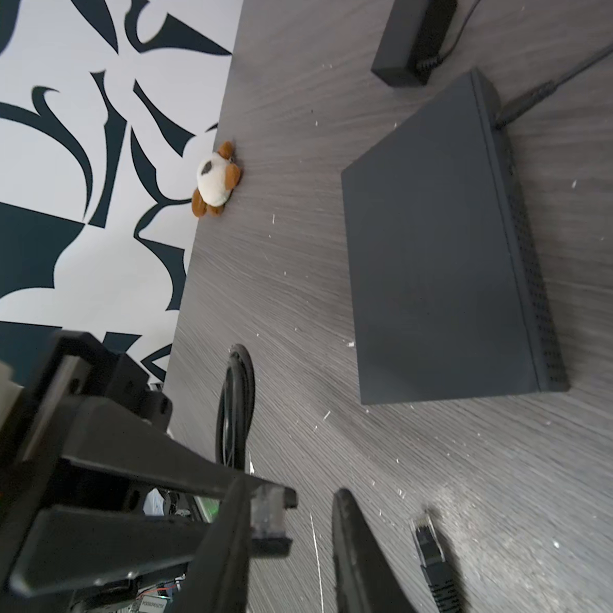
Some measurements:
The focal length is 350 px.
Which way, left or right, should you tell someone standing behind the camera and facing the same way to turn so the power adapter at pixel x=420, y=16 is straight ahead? right
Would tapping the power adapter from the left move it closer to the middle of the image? no
